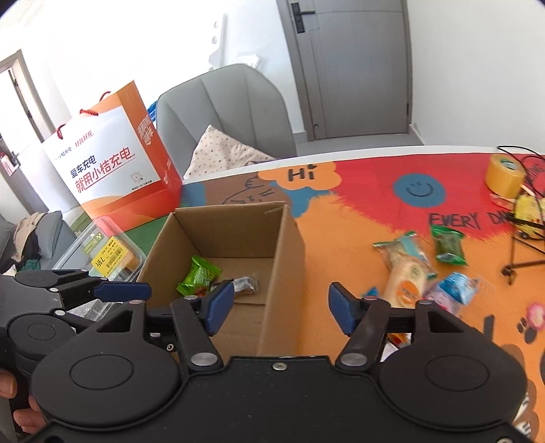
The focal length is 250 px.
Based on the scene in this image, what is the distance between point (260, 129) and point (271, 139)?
57 millimetres

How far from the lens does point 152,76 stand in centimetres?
157.9

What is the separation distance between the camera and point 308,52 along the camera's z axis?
1474 mm

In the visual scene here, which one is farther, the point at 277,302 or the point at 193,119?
the point at 193,119

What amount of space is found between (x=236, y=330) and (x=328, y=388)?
0.859 ft

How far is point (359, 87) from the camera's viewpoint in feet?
5.324

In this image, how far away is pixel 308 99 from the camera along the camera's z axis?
1.745 meters

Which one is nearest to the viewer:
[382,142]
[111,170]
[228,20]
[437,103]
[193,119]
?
[111,170]

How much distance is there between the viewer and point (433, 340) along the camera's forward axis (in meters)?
0.057

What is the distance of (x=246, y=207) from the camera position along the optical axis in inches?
11.38

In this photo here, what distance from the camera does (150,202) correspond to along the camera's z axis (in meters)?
0.461

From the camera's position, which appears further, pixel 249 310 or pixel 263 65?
pixel 263 65

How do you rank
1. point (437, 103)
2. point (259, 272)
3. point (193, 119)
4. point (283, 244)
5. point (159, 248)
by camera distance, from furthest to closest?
point (437, 103)
point (193, 119)
point (259, 272)
point (159, 248)
point (283, 244)

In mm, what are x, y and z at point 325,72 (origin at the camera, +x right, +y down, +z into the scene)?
(326, -1092, 1575)

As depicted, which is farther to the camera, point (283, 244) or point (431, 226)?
point (431, 226)

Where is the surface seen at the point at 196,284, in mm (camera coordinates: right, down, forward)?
(-106, 74, 303)

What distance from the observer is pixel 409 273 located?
0.794ft

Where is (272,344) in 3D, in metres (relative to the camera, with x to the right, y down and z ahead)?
(-0.006, 0.096, 0.190)

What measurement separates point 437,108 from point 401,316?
5.397 ft

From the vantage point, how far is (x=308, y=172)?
0.481m

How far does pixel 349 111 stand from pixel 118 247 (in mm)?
1876

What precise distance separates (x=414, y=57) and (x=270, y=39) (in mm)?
1019

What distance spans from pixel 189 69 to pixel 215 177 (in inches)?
61.52
